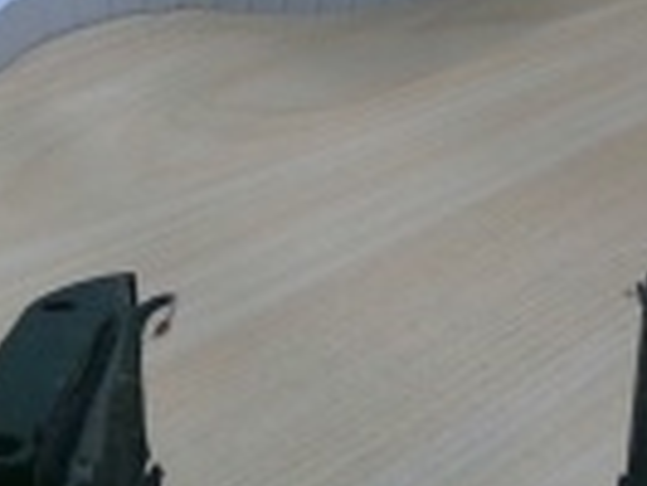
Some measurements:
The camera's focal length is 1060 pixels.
The z-distance from the camera to pixel 503,430 is 18.2 centimeters.
Of pixel 26,396 and pixel 415,221, the more distant from the viewpoint is pixel 415,221.
The distance between the lens and pixel 449,454 is 17.7 centimeters.
From the viewpoint of this photo, pixel 104,255 is 21.6 centimeters away.
